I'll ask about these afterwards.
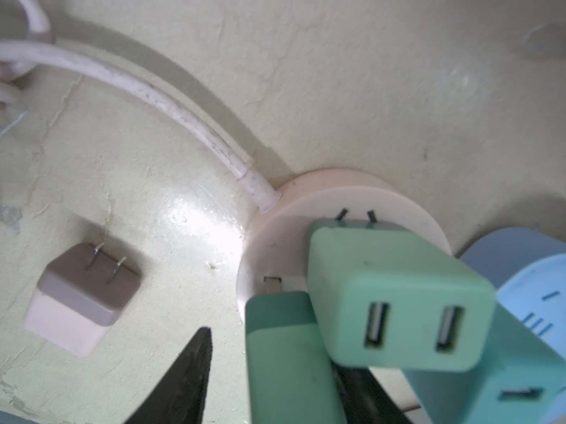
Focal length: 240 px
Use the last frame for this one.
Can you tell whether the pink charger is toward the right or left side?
Left

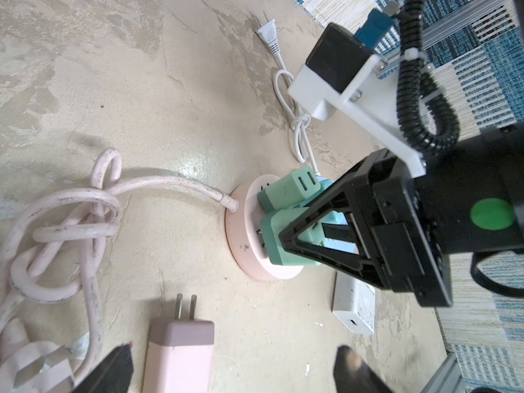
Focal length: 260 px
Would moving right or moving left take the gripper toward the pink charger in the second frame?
Left

